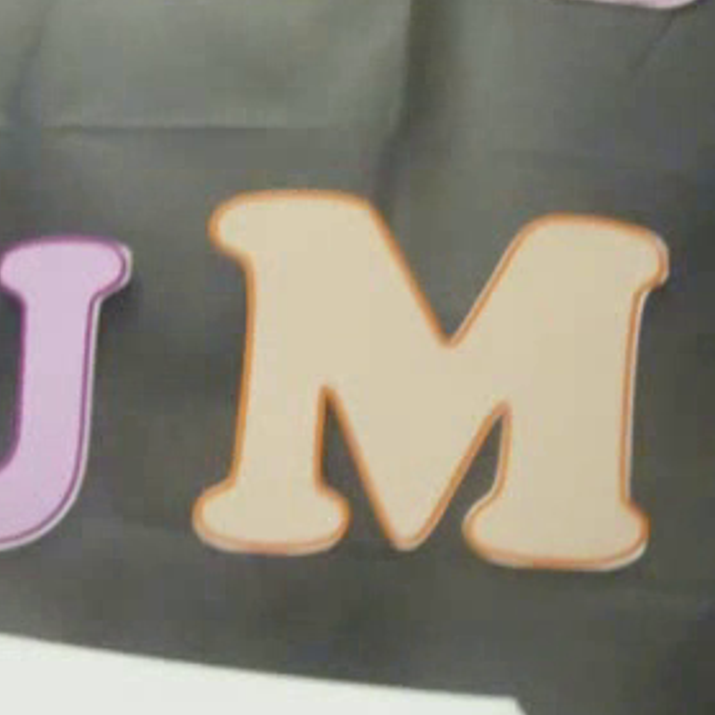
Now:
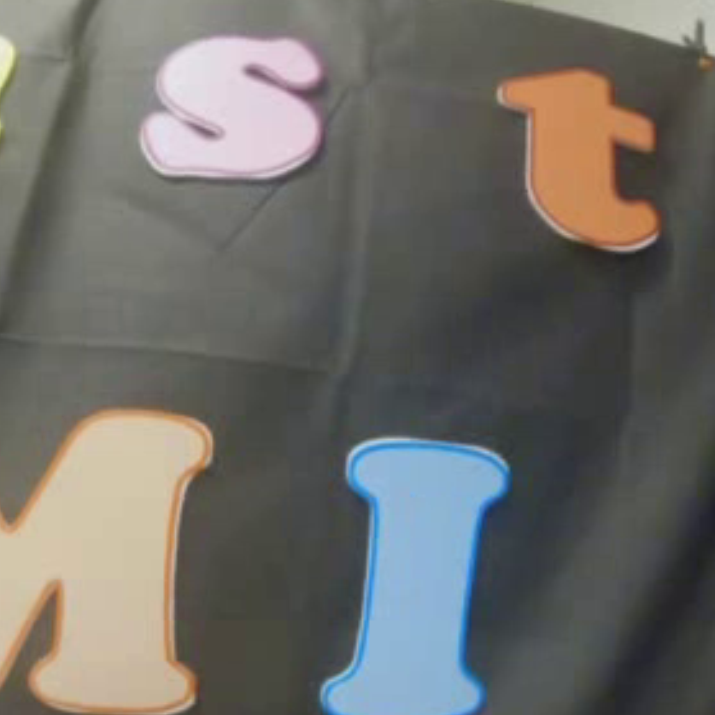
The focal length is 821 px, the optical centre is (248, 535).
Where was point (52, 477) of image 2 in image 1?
[497, 285]
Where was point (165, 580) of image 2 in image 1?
[622, 407]
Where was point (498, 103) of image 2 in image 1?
out of view
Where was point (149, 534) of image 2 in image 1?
[605, 354]
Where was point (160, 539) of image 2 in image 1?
[617, 360]
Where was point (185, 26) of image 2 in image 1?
out of view
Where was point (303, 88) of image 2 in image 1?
out of view
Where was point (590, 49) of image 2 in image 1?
out of view
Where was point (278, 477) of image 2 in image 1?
out of view
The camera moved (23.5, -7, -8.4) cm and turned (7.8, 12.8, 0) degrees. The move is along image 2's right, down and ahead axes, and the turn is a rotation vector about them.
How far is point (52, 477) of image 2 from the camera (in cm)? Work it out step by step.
In image 1: (497, 285)
Lens distortion: too large to triangulate
Depth ≈ 75.1 cm
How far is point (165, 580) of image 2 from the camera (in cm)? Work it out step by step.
In image 1: (622, 407)
Lens distortion: too large to triangulate
Depth ≈ 75.2 cm
